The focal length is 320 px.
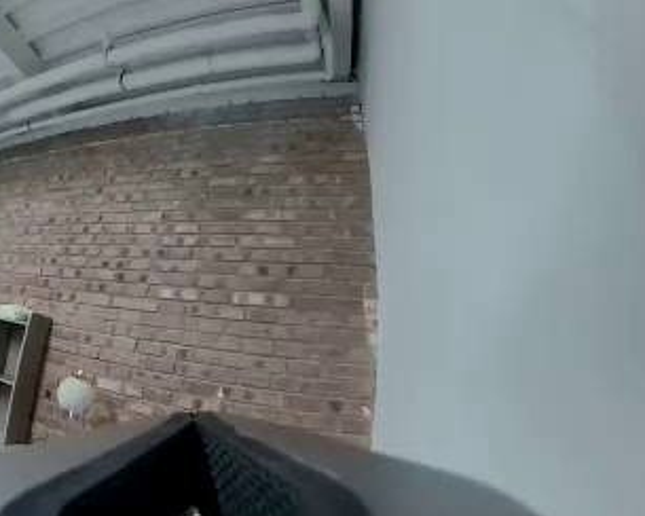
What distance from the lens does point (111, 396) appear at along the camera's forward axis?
101.4cm

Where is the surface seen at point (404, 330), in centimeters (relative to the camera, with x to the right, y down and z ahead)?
(22.3, 19.0, 88.6)

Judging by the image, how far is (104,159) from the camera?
1437 millimetres

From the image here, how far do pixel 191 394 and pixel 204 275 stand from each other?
47.2 cm

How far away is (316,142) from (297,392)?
3.504 feet

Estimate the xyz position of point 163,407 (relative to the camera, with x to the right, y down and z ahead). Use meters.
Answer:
(-0.557, 0.576, 1.026)

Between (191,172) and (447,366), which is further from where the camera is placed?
(191,172)

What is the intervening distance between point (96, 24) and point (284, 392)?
2.129 m

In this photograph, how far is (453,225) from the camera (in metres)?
0.619

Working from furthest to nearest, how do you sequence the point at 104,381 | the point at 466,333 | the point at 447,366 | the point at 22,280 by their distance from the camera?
the point at 22,280
the point at 104,381
the point at 447,366
the point at 466,333

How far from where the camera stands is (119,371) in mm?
1055

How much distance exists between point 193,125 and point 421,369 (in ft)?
4.960

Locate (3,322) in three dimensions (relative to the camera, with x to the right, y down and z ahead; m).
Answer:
(-1.442, 0.324, 0.964)

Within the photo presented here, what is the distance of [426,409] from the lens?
66.8 cm

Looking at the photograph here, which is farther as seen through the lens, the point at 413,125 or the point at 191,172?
the point at 191,172

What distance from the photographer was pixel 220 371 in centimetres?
109.4

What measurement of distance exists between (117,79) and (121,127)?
0.340m

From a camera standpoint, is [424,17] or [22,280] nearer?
[424,17]

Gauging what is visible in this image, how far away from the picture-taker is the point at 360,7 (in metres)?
1.333

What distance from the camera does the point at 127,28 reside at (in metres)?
1.337

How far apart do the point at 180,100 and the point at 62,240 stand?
1.020 meters

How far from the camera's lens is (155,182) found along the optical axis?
1380 millimetres

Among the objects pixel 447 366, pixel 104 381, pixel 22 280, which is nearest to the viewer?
pixel 447 366
